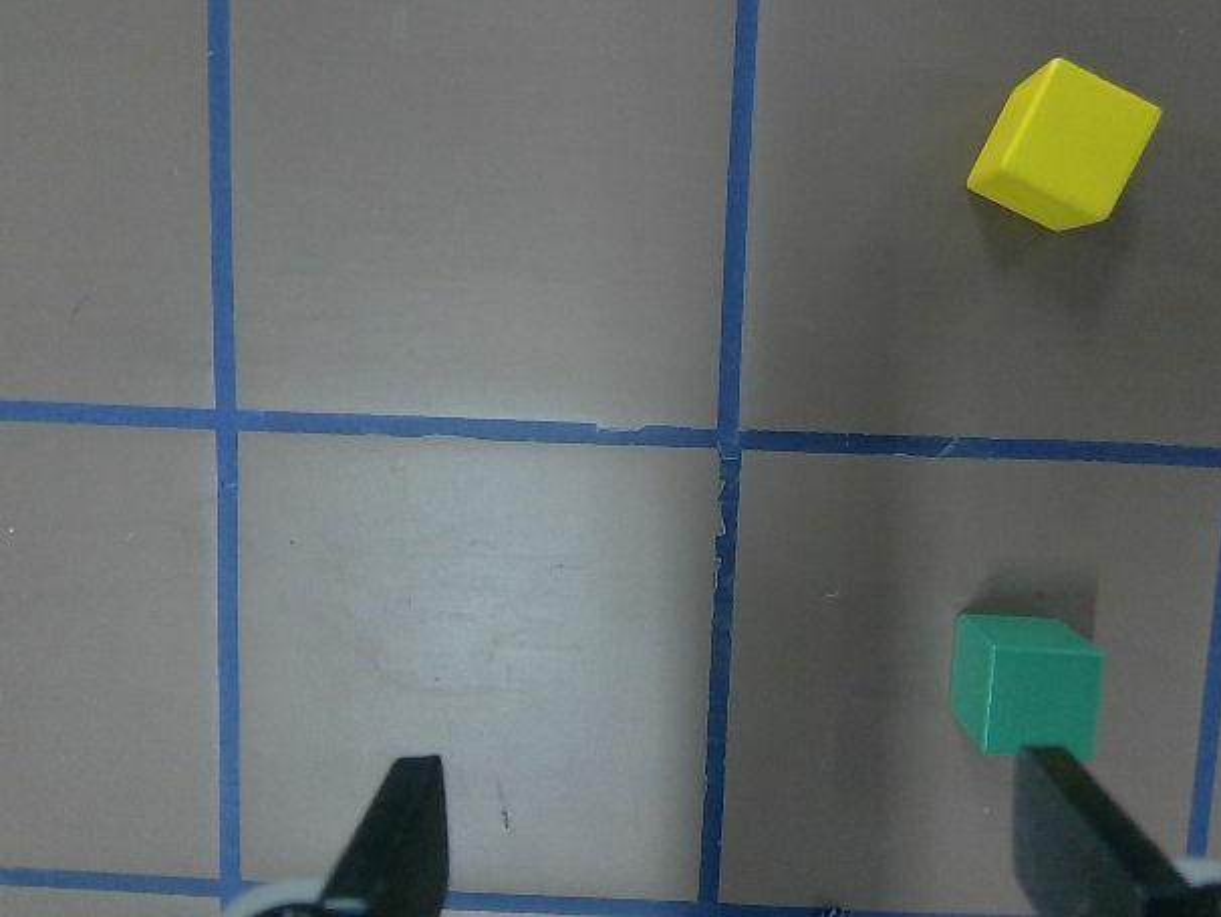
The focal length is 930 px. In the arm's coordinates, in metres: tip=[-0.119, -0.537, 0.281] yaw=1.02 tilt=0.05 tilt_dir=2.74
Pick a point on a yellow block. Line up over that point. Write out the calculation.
Yellow block: pixel (1062, 150)
Spot straight below the gripper: (685, 519)
Gap right in the image ~ 0.154 m
Gap up in the image ~ 0.157 m
Image right, in the arm's axes = (cos(yaw), sin(yaw)) = (cos(1.02), sin(1.02)) = (0.523, 0.852)
Image up, in the arm's axes = (-sin(yaw), cos(yaw)) = (-0.852, 0.523)
Move = gap right * image right + gap up * image up = 0.154 * (0.523, 0.852) + 0.157 * (-0.852, 0.523) = (-0.053, 0.213) m
Goal = tip + move = (-0.119, -0.537) + (-0.053, 0.213) = (-0.172, -0.324) m
Distance to move = sqrt((-0.053)**2 + 0.213**2) = 0.219 m
Lined up to begin with (within 0.02 m)? 0.219 >= 0.02, so no
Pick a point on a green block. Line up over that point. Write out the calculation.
Green block: pixel (1028, 676)
Spot straight below the gripper: (685, 519)
Gap right in the image ~ 0.146 m
Gap up in the image ~ -0.063 m
Image right, in the arm's axes = (cos(yaw), sin(yaw)) = (cos(1.02), sin(1.02)) = (0.523, 0.852)
Image up, in the arm's axes = (-sin(yaw), cos(yaw)) = (-0.852, 0.523)
Move = gap right * image right + gap up * image up = 0.146 * (0.523, 0.852) + (-0.063) * (-0.852, 0.523) = (0.130, 0.091) m
Goal = tip + move = (-0.119, -0.537) + (0.130, 0.091) = (0.011, -0.446) m
Distance to move = sqrt(0.130**2 + 0.091**2) = 0.159 m
Lined up to begin with (within 0.02 m)? 0.159 >= 0.02, so no
